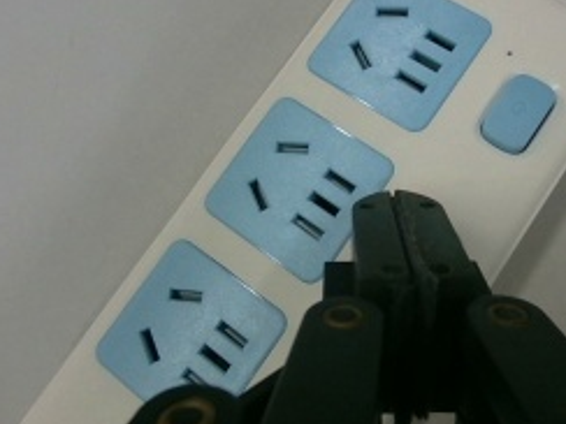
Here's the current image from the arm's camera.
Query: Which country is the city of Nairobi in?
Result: Kenya
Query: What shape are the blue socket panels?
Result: They are squares with rounded corners.
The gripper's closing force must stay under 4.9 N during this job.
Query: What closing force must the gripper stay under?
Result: 4.9 N
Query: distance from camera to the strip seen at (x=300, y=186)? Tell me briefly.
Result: Somewhere near 11.9 cm.
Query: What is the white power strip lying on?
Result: A grey surface
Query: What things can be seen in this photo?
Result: A white power strip with blue socket panels and a blue button, a black gripper, and a grey surface.
